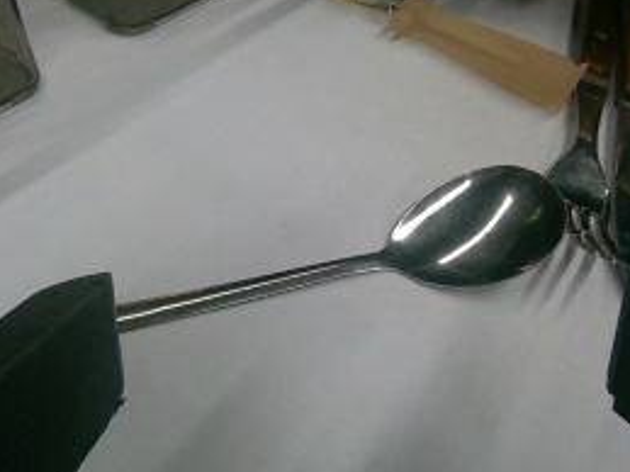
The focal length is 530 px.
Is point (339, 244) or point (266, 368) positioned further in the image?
point (339, 244)

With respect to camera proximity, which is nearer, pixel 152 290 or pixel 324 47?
pixel 152 290

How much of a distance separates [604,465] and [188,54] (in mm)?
191

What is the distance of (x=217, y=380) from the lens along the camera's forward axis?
12.8 cm

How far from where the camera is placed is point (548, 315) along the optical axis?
153 mm

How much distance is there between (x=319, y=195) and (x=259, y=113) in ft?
0.140

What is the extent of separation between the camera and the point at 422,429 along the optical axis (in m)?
0.127

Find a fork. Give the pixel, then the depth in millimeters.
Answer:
(587, 159), 191 millimeters

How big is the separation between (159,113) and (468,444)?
14.2 centimetres

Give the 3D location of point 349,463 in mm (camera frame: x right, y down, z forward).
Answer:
(8, 53, 120)

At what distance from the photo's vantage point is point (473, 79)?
22.0cm

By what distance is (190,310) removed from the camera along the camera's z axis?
0.454 ft

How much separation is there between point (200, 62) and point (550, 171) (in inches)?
5.31

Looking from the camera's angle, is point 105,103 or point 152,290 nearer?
point 152,290

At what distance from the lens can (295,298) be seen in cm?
14.5

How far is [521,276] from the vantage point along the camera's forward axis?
0.161m

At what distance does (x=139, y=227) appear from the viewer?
15.3 cm

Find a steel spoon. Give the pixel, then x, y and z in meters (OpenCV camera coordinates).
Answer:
[349,266], at (0.010, 0.009, 0.153)

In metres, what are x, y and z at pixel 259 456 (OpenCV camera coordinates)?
(-0.013, 0.050, 0.118)
